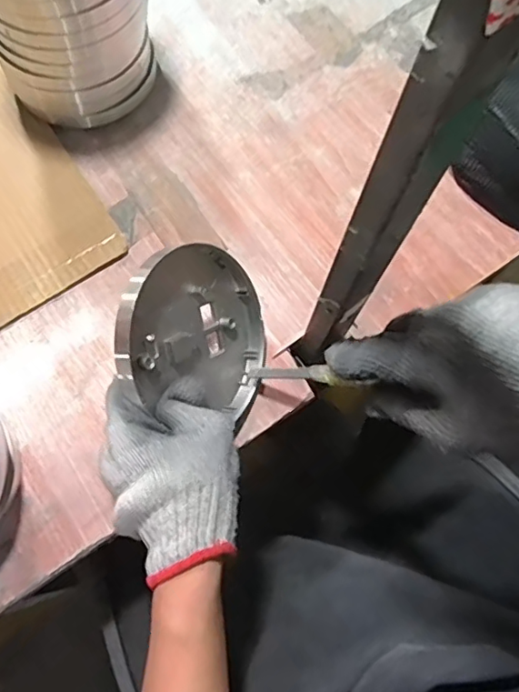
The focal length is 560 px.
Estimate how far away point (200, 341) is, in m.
0.400
